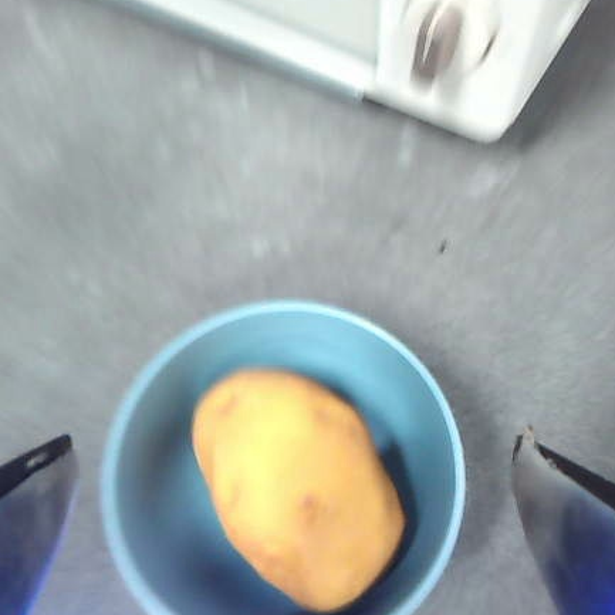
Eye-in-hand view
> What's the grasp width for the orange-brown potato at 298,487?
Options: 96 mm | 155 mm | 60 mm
60 mm
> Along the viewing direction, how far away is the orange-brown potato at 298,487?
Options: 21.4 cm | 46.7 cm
21.4 cm
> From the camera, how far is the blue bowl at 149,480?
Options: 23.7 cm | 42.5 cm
23.7 cm
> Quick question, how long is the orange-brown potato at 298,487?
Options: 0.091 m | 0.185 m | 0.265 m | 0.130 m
0.091 m
